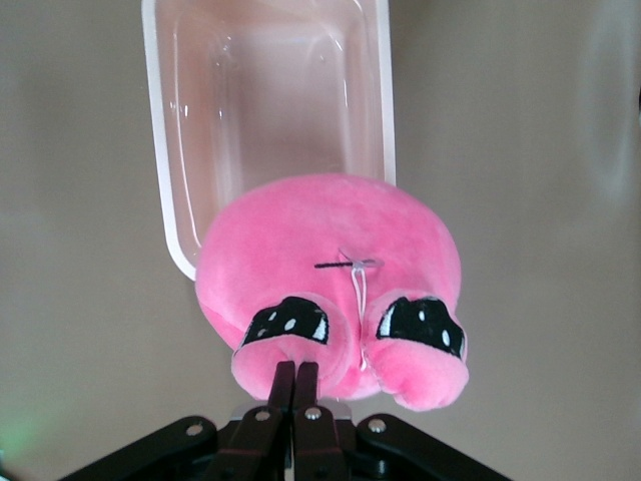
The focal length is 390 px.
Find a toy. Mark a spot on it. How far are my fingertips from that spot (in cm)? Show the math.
Where the fingertips would meet: pixel (297, 383), depth ≈ 16.4 cm
Toy: pixel (328, 270), depth ≈ 20.7 cm
Ahead = object depth - fingertip depth = 20.7 - 16.4 = 4.3 cm
Right of the fingertips ≈ 1.3 cm
Down from the fingertips ≈ -4.5 cm
Total distance = sqrt(ahead^2 + right^2 + down^2) = sqrt(4.3^2 + 1.3^2 + (-4.5)^2) = 6.4 cm
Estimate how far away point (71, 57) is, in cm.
49.9
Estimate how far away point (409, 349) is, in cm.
16.8
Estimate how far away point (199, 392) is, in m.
0.560
